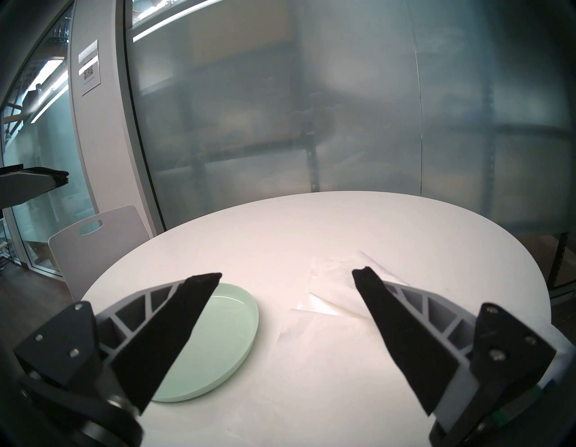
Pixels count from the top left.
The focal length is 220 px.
Input: Distance of the point at (x=388, y=197) relative to the point at (x=293, y=200) (cm)?
Output: I get 35.5 centimetres.
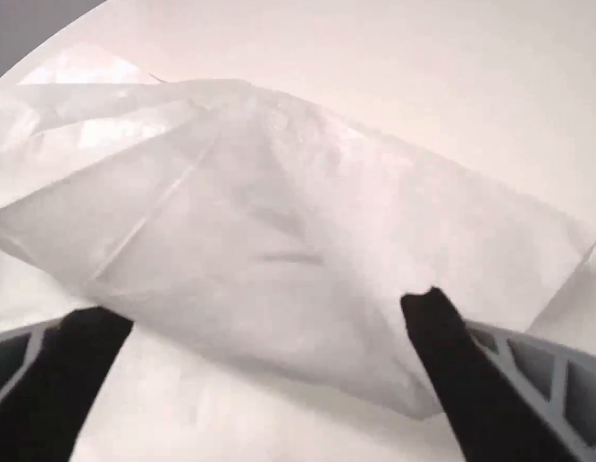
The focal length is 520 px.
Input: Distance of the point at (x=519, y=124) relative to the point at (x=357, y=413) (cm)?
Output: I get 17.0 centimetres.
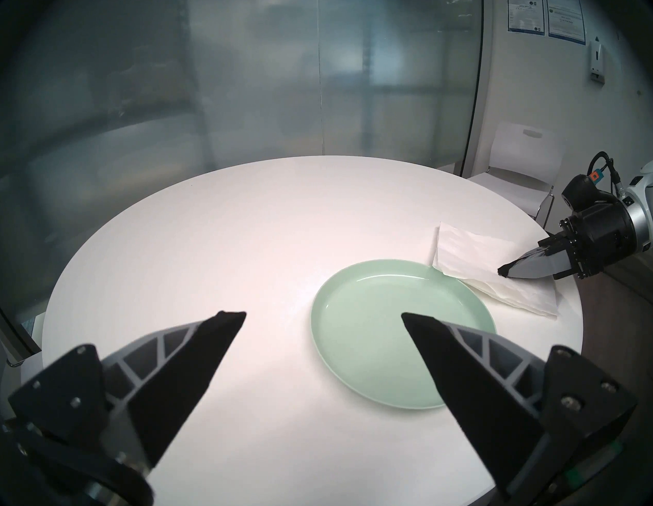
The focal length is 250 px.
Input: Distance of the point at (x=282, y=396) relative to the point at (x=201, y=447) (cm)?
Output: I get 7.8 centimetres.
